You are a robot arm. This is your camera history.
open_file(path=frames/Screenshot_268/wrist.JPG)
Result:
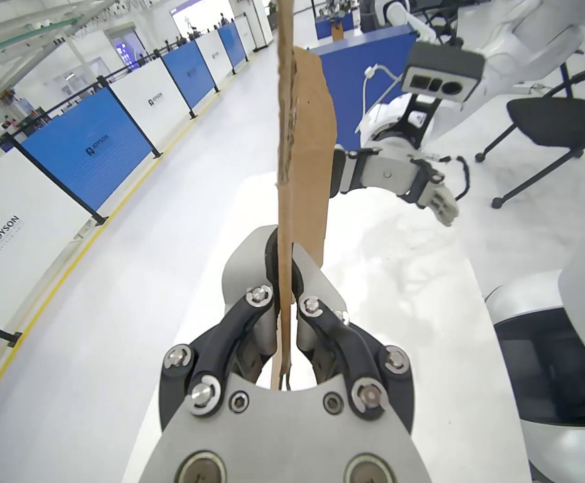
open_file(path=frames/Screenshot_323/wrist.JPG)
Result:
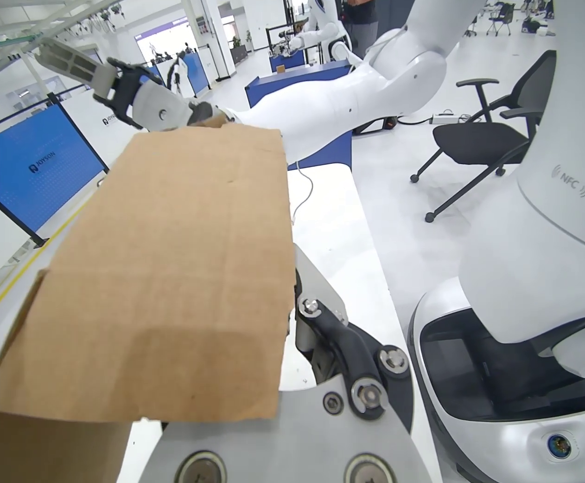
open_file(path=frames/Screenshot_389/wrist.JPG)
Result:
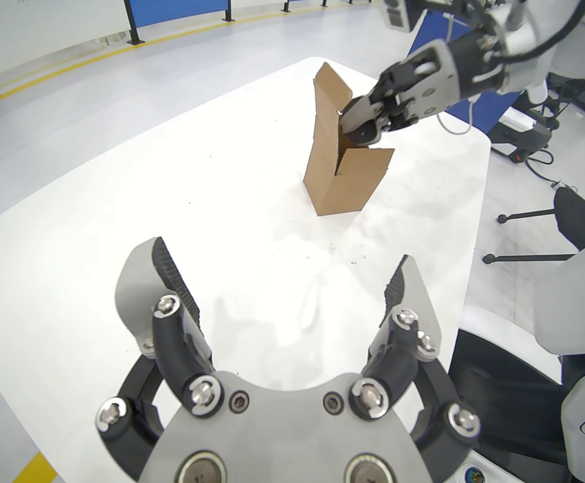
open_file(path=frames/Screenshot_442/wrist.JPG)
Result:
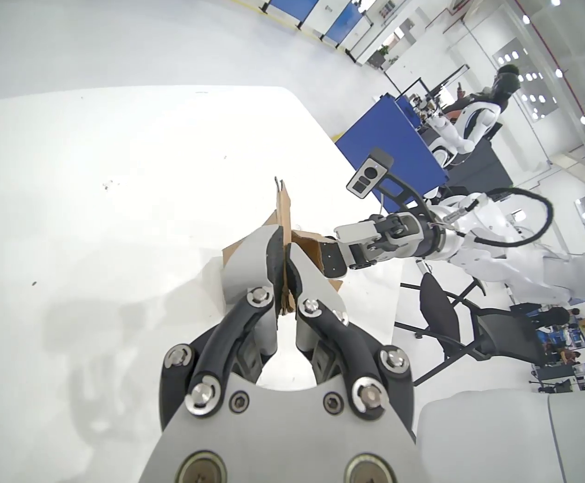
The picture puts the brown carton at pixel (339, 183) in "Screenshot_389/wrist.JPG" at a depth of 0.30 metres.
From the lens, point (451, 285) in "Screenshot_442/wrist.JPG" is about 3.13 metres away.
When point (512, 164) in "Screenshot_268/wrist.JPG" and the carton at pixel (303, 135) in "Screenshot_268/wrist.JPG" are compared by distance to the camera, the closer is the carton at pixel (303, 135) in "Screenshot_268/wrist.JPG".
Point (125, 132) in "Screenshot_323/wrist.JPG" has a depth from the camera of 3.38 metres.
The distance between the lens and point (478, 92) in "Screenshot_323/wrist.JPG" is 1.25 metres.
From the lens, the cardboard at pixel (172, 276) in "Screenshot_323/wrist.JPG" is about 0.06 metres away.
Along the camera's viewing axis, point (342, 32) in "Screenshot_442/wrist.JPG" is 5.59 metres out.
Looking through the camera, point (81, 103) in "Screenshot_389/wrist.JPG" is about 1.47 metres away.
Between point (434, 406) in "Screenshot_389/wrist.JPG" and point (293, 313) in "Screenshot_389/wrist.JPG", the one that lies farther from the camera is point (293, 313) in "Screenshot_389/wrist.JPG".
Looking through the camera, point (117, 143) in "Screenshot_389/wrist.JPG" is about 1.30 metres away.
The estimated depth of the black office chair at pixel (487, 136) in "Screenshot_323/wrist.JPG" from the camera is 1.16 metres.
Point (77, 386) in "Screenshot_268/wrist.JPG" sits 1.20 metres from the camera.
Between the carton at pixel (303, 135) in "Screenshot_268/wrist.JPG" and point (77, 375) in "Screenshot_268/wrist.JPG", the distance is 2.00 metres.
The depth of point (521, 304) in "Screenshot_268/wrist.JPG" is 0.63 metres.
